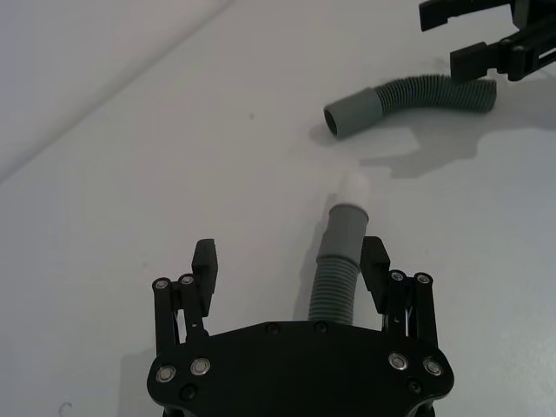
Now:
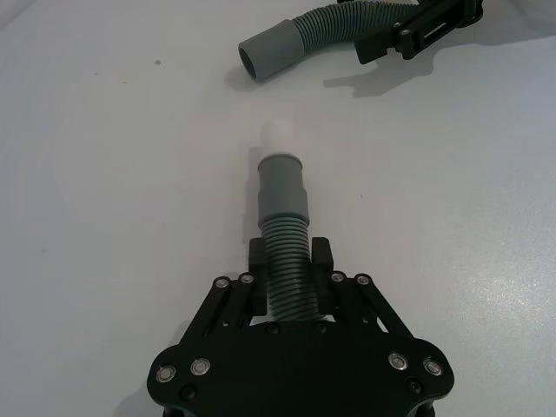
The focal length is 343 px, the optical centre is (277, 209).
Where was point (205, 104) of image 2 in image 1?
[291, 155]
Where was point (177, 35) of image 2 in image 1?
[270, 94]
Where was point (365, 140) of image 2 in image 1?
[436, 198]
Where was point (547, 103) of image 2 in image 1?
out of view
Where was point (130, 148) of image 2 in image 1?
[226, 187]
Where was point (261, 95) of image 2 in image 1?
[340, 150]
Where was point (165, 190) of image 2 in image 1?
[252, 227]
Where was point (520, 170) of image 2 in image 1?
out of view
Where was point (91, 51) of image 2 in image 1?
[200, 105]
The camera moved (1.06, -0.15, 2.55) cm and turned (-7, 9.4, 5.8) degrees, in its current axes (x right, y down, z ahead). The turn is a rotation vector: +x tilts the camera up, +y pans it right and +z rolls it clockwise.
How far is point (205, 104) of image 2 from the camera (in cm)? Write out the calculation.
Match in image 1: (291, 155)
Lens distortion: small
With the camera's turn undone = (291, 155) rotated by (7, -9.4, -5.8) degrees = (226, 112)
Shift in x = 226 - 205 = 21 px
Pixels from centre = 226 - 277 = -51 px
Depth = (focal length × move right - pixels from centre × move ahead) / shift = (343 × 1.06 - (-51) × 2.55) / 21 = (363.58 - (-130.05)) / 21 = 493.63 / 21 = 23.5 cm
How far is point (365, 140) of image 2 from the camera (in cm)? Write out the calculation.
Match in image 1: (436, 198)
Lens distortion: small
With the camera's turn undone = (436, 198) rotated by (7, -9.4, -5.8) degrees = (370, 145)
Shift in x = 370 - 365 = 5 px, too small to triangulate
Depth ≈ 22.4 cm
